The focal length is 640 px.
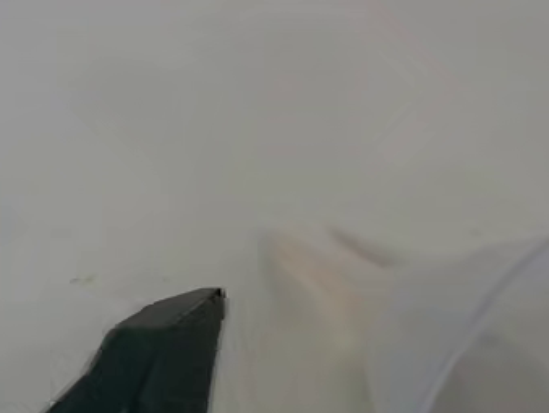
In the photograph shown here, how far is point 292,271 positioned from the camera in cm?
17.0

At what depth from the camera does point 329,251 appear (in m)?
0.171

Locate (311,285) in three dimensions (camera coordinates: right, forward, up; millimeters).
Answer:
(10, 165, -21)

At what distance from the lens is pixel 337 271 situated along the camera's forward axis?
6.48 inches

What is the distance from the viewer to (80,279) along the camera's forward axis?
18.1 centimetres

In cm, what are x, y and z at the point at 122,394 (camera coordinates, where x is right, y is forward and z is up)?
(-1.6, 6.7, -1.9)

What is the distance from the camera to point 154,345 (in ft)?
0.243

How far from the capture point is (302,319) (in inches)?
6.24

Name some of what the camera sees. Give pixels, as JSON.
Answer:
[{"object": "clear funnel", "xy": [493, 384]}]

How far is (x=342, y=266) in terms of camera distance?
0.165 metres

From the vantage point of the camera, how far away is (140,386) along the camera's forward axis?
0.221 ft
